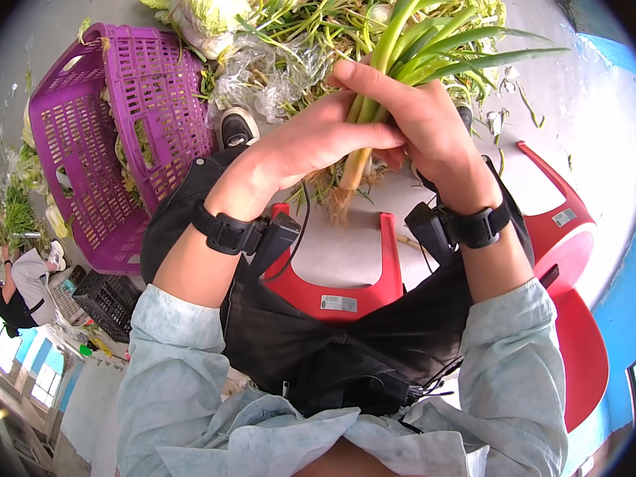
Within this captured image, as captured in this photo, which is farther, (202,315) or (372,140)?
(202,315)

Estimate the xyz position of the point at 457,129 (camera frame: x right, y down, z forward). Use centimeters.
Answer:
(11.0, -8.5, 15.5)

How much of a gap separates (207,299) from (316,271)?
75.0 centimetres

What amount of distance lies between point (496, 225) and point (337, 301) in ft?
1.19

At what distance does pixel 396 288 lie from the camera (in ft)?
1.89

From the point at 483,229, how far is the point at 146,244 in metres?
0.40

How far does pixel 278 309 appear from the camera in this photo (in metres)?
0.36

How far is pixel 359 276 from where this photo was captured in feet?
3.34

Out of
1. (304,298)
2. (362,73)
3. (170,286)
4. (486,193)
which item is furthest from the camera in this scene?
(304,298)

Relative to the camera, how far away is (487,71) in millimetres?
481

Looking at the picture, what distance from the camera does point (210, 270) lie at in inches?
8.82

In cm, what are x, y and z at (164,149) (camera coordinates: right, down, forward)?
(-34.1, -20.2, 44.5)

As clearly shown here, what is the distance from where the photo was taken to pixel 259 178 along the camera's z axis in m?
0.20

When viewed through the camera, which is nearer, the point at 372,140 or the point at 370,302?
the point at 372,140

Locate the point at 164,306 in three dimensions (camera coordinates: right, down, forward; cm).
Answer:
(-15.5, 6.9, 20.6)

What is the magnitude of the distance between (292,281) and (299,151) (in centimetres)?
39.8

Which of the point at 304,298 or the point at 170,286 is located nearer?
the point at 170,286

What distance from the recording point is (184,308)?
0.21 metres

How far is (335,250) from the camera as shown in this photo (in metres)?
0.93

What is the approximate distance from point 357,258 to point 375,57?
84.9 centimetres

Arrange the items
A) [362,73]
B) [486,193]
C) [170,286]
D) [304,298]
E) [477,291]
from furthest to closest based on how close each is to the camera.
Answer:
1. [304,298]
2. [477,291]
3. [170,286]
4. [486,193]
5. [362,73]

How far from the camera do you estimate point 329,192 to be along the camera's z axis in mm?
782

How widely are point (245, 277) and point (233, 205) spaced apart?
0.15 meters
